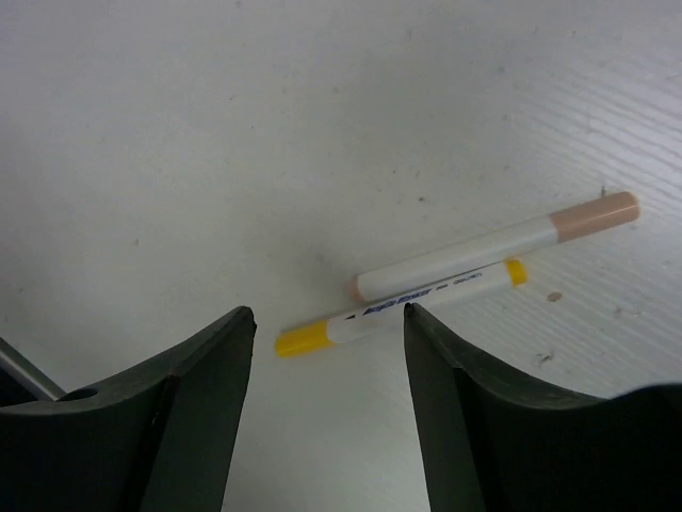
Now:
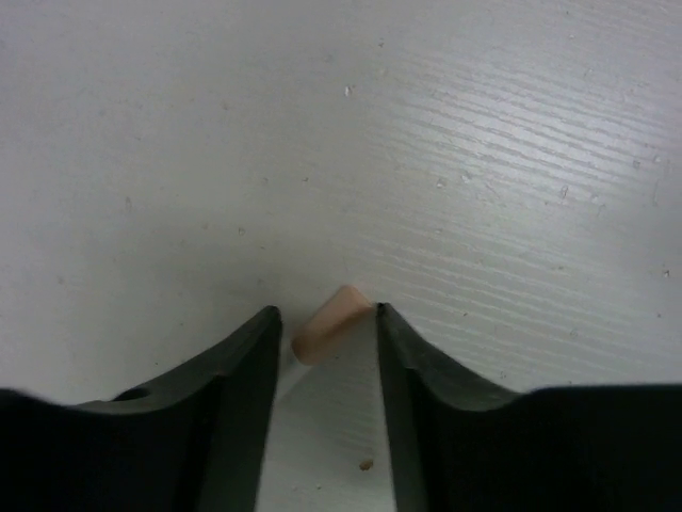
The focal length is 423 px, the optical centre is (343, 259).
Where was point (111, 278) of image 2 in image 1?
[375, 94]
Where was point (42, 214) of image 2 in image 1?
[333, 34]
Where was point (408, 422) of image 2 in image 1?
on the gripper
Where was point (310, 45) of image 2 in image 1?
out of view
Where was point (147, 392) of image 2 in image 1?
on the gripper
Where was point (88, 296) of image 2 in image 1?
[352, 106]
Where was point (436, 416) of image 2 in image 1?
on the gripper
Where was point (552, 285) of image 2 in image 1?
out of view
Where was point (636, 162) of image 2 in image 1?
out of view
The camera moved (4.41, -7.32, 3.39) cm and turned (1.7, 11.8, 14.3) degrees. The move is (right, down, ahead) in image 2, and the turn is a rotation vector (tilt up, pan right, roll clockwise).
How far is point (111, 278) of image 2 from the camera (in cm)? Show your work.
Match in image 1: (375, 94)
Lens distortion: small
Without the rotation = (375, 94) rotated by (-1.7, -11.8, -14.3) degrees = (248, 114)
Disparity in y = 114 - 278 = -164 px
Pixels from centre = 114 - 259 = -145 px
Depth = (focal length × move down - pixels from centre × move ahead) / disparity = (423 × (-7.32) - (-145) × 3.39) / (-164) = (-3096.36 - (-491.55)) / (-164) = -2604.81 / (-164) = 15.9 cm
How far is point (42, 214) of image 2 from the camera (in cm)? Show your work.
Match in image 1: (333, 34)
Lens distortion: small
Without the rotation = (333, 34) rotated by (-1.7, -11.8, -14.3) degrees = (190, 62)
Disparity in y = 62 - 214 = -152 px
Pixels from centre = 62 - 259 = -197 px
Depth = (focal length × move down - pixels from centre × move ahead) / disparity = (423 × (-7.32) - (-197) × 3.39) / (-152) = (-3096.36 - (-667.83)) / (-152) = -2428.53 / (-152) = 16.0 cm
